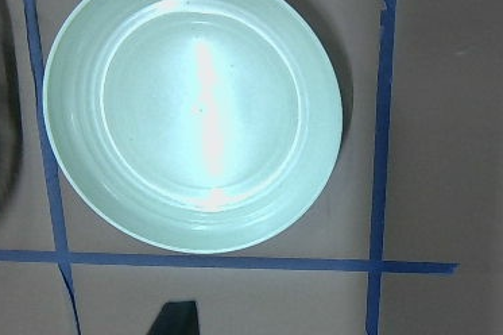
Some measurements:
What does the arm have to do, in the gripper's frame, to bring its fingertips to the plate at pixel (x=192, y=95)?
left: 12.1 centimeters, up: 2.6 centimeters, forward: 28.1 centimeters
